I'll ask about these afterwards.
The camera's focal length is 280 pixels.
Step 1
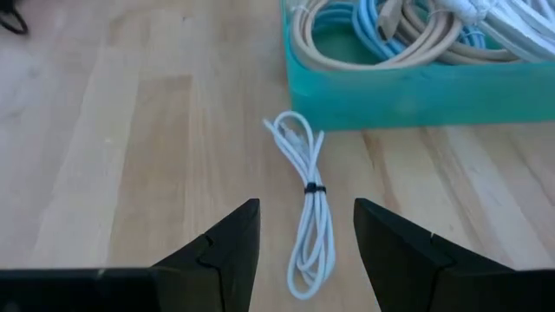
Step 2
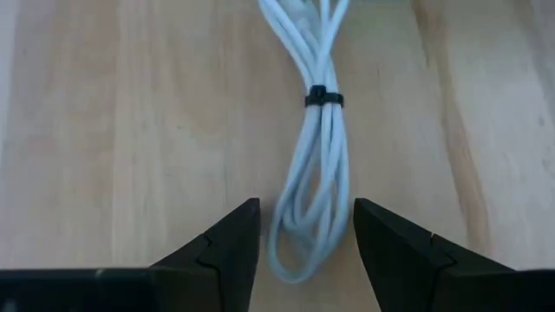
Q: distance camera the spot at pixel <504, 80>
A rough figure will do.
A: about 12 cm
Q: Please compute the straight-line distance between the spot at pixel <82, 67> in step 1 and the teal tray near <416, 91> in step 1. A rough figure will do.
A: about 30 cm
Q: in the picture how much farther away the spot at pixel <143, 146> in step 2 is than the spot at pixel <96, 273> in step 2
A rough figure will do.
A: about 8 cm
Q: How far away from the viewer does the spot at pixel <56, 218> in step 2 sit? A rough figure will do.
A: about 11 cm
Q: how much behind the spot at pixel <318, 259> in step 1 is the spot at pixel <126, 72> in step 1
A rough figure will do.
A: about 9 cm
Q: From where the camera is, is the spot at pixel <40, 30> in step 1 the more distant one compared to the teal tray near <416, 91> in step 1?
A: yes
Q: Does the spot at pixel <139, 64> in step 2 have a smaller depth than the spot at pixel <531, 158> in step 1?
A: yes
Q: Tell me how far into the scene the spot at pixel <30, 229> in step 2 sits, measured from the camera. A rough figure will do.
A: about 11 cm
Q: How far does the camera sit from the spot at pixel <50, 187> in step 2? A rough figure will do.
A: about 11 cm
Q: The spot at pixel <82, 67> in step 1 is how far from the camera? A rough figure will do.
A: about 27 cm
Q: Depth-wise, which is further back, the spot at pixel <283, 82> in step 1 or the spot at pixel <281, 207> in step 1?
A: the spot at pixel <283, 82> in step 1
